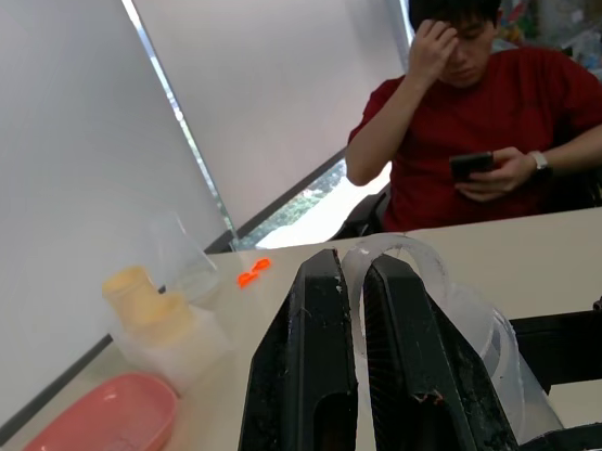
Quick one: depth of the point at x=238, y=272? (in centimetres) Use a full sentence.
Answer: The point at x=238, y=272 has a depth from the camera of 69.2 centimeters.
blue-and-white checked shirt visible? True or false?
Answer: false
